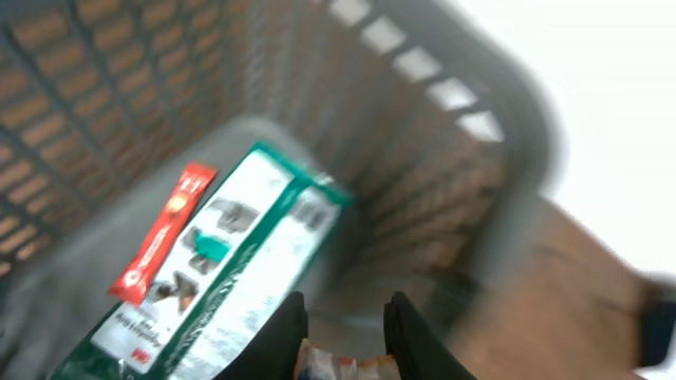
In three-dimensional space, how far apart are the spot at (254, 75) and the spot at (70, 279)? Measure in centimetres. Approx. 27.5 cm
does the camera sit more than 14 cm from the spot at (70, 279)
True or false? True
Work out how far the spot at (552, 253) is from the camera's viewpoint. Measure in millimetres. Approx. 532 mm
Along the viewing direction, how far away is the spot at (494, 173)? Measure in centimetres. Approx. 25.3 cm
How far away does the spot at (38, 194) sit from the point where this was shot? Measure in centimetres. Approx. 27.1 cm
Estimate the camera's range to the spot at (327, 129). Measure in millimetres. Approx. 381 mm
